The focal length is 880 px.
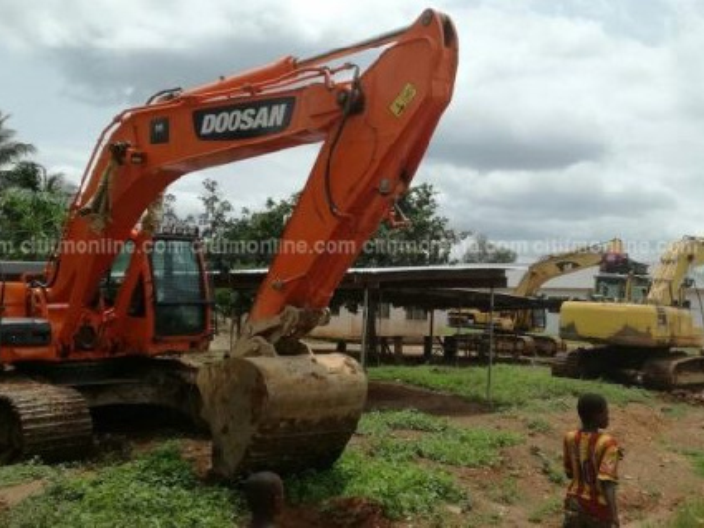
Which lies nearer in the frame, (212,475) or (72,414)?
(212,475)

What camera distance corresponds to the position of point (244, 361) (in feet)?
22.1

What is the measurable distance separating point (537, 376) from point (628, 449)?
5.88m

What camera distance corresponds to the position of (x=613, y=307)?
18.8m

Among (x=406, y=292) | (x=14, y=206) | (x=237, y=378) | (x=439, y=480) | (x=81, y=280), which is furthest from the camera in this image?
(x=14, y=206)

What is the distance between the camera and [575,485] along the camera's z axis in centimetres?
539

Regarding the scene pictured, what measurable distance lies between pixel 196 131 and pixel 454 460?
434 centimetres

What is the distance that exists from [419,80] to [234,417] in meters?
2.99

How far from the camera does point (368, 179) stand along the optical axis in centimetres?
689

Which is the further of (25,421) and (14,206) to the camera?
(14,206)

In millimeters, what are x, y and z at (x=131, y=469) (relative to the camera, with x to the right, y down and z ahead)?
(-1830, 1708, 7362)

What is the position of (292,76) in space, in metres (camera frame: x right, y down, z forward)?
(-0.53, -1.67, 7.86)

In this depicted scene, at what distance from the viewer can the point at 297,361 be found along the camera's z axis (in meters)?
6.85

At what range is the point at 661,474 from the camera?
1082cm

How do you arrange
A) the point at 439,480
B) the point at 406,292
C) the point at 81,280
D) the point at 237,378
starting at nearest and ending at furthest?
the point at 237,378, the point at 439,480, the point at 81,280, the point at 406,292

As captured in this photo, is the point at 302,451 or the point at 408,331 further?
the point at 408,331

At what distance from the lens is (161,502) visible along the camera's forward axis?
6.65 m

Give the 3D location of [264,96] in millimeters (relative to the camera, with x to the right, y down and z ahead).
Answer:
(-781, -1490, 7848)

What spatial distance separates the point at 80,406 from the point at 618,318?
42.1 feet

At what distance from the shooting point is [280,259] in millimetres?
7194

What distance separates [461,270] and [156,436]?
236 inches

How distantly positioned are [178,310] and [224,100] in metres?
3.05

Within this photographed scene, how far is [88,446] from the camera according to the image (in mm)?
8868
